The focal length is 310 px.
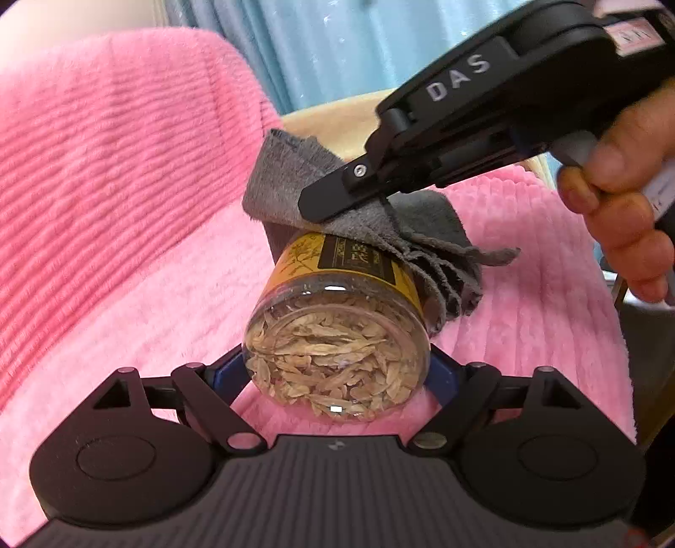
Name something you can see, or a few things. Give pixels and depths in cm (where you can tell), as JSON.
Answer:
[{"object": "clear jar", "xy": [337, 342]}, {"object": "blue curtain", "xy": [337, 46]}, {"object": "grey cloth", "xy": [379, 227], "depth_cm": 14.3}]

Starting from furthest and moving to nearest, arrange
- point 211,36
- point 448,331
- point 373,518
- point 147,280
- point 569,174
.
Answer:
1. point 211,36
2. point 147,280
3. point 448,331
4. point 569,174
5. point 373,518

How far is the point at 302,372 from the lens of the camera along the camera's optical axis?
0.373ft

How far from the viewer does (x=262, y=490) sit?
48 mm

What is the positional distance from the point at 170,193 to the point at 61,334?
0.896 feet

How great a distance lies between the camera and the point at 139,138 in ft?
1.277

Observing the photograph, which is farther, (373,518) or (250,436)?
(250,436)

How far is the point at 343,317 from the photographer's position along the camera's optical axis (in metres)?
0.111

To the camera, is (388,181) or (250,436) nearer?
(250,436)

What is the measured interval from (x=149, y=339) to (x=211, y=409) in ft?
0.755

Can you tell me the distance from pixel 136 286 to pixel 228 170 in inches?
12.12

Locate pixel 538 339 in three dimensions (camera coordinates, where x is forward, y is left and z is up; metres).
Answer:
(0.160, -0.120, -0.033)

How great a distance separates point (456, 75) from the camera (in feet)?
0.237

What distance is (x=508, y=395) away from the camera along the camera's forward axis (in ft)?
0.284

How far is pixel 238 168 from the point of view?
0.579 m

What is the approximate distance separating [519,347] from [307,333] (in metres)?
0.126

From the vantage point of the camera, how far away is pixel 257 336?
0.374ft

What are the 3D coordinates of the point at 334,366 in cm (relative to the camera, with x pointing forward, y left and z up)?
(11.3, 0.0, -3.0)
